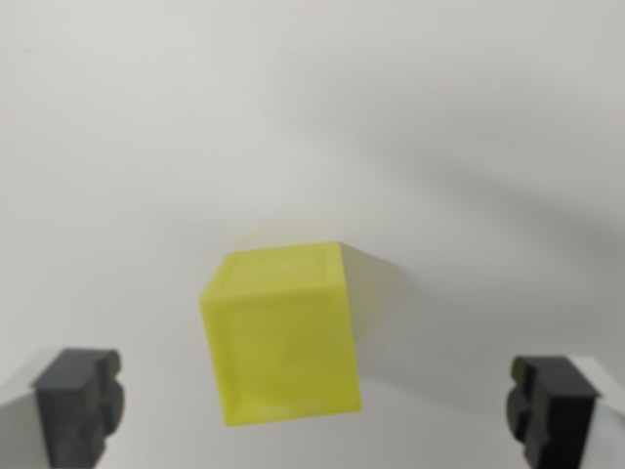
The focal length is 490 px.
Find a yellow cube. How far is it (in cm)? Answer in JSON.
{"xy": [274, 303], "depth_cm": 17.9}
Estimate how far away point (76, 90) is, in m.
0.210
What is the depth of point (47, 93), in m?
0.211
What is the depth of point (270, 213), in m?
0.223
